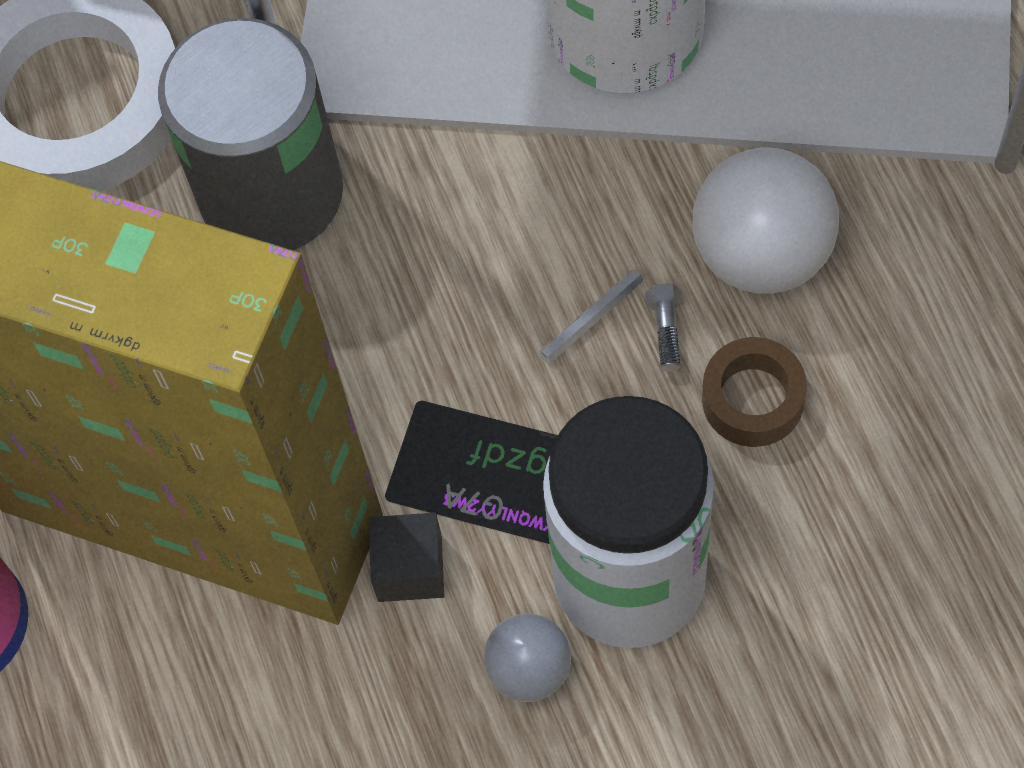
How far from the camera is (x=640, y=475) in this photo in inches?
35.31

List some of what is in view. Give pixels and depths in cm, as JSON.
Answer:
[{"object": "ball", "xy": [765, 220], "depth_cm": 102.6}]

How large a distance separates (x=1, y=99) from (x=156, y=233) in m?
0.38

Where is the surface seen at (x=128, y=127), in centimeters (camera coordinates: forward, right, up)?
(111.4, -19.4, 13.0)

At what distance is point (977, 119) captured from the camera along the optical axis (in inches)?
43.67

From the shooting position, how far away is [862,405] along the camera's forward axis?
105.9 cm

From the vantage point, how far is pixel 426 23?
45.25 inches

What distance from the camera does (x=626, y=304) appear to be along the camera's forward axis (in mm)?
1087

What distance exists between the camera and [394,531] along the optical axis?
3.323 feet

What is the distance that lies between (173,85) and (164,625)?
25.2 cm

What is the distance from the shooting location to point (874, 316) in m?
1.08

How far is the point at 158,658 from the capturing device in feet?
3.37

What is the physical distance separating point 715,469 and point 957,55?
0.843ft

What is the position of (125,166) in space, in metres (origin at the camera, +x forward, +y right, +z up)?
(1.118, -0.196, 0.110)

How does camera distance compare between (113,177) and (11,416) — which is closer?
(11,416)

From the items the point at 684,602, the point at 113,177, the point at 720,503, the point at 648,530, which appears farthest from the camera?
the point at 113,177

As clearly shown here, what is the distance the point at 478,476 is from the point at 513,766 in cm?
14.1

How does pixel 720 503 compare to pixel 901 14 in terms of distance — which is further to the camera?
pixel 901 14
